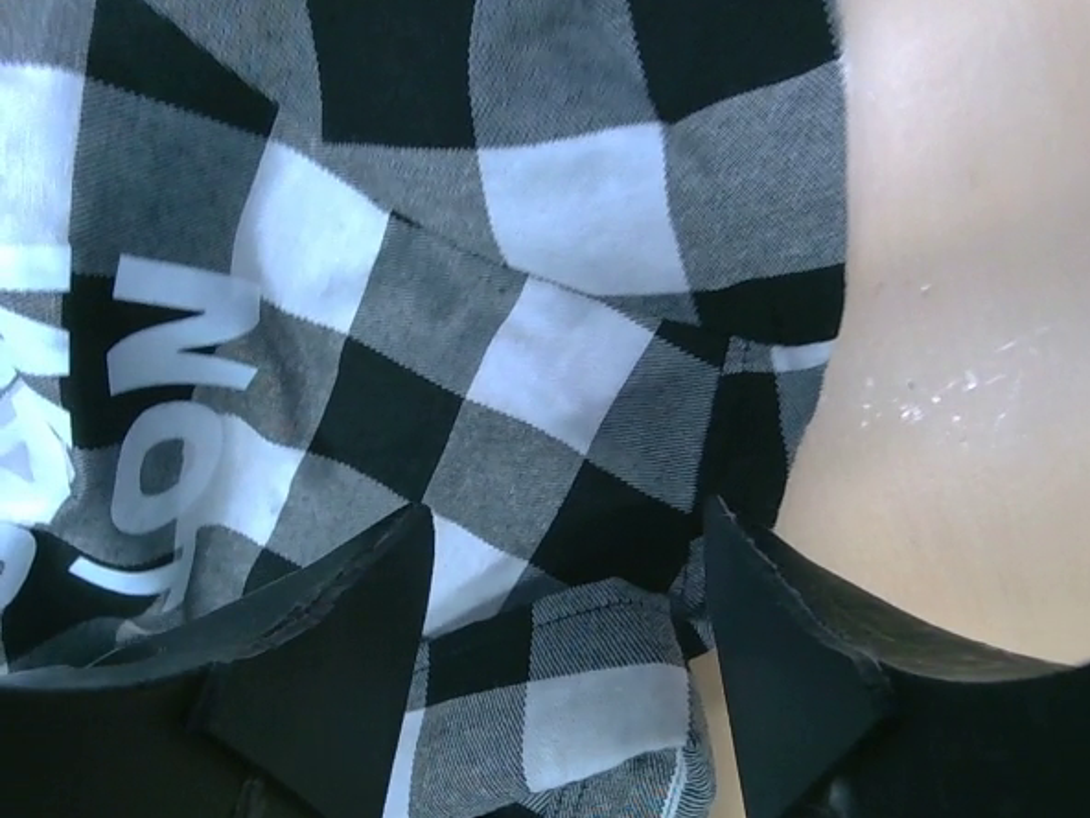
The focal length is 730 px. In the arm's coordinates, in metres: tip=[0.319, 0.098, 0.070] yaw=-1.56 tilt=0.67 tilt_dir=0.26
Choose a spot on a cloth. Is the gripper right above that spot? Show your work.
Cloth: pixel (481, 249)
Spot straight below the gripper: (601, 466)
Error right in the image ~ -0.026 m
Error up in the image ~ 0.054 m
Image right, in the arm's axes = (cos(yaw), sin(yaw)) = (cos(-1.56), sin(-1.56)) = (0.011, -1.000)
Image up, in the arm's axes = (-sin(yaw), cos(yaw)) = (1.000, 0.011)
Move = error right * image right + error up * image up = -0.026 * (0.011, -1.000) + 0.054 * (1.000, 0.011) = (0.054, 0.027) m
Goal = tip + move = (0.319, 0.098) + (0.054, 0.027) = (0.373, 0.125) m
Distance to move = sqrt(0.054**2 + 0.027**2) = 0.060 m
Lined up (within 0.02 m)? 0.060 >= 0.02, so no
